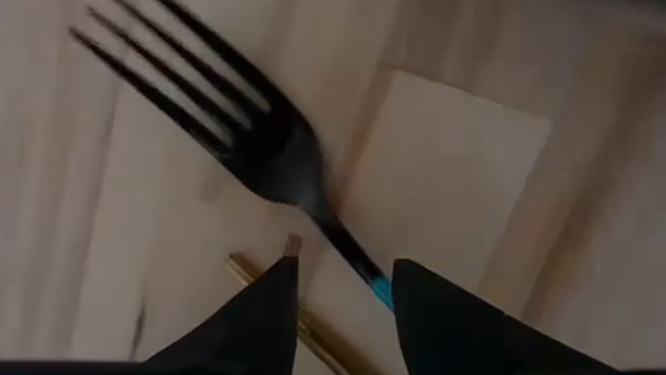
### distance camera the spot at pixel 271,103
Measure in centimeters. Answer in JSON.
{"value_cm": 11.9}

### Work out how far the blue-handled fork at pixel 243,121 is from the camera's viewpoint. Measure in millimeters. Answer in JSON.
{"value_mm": 120}

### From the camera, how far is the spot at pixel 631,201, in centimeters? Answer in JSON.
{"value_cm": 11.3}

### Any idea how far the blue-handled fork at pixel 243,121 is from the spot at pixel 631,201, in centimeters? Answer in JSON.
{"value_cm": 10.2}

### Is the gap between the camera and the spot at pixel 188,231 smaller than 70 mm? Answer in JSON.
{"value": false}

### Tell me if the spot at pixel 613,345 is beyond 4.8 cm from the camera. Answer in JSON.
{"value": true}

